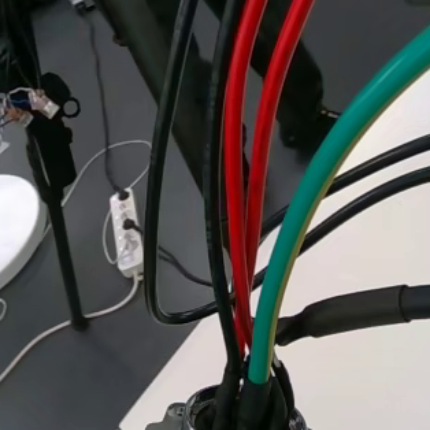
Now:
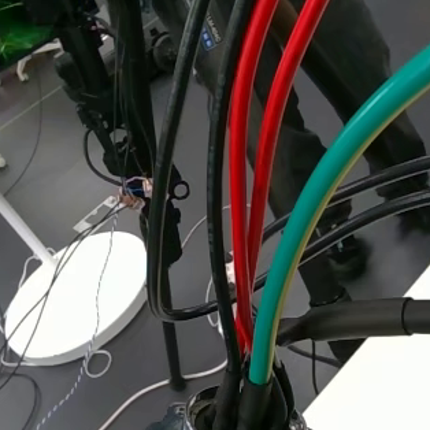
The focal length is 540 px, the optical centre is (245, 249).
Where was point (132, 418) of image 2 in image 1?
[33, 363]
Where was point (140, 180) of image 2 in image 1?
[25, 91]
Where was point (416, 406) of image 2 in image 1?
[318, 284]
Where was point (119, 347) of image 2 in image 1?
[14, 292]
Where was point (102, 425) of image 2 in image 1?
[1, 373]
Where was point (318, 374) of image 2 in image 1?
hidden
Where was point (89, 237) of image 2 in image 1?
out of view
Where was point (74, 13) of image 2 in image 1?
out of view
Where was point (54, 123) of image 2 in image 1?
out of view
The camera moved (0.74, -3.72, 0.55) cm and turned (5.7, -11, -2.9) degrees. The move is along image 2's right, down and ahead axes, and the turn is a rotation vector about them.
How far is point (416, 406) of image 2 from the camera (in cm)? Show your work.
Match in image 1: (318, 284)
Lens distortion: small
Corrected for the turn = (318, 284) rotated by (-5.7, 11, 2.9) degrees = (426, 348)
Disparity in y = 348 - 406 = -58 px
Pixels from centre = 348 - 249 = 99 px
Depth = (focal length * move down - pixels from centre * move ahead) / disparity = (540 * (-3.72) - 99 * 0.55) / (-58) = (-2008.8 - 54.45) / (-58) = -2063.25 / (-58) = 35.6 cm
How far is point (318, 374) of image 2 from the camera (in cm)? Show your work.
Match in image 1: hidden, so can't triangulate
Depth: about 130.8 cm
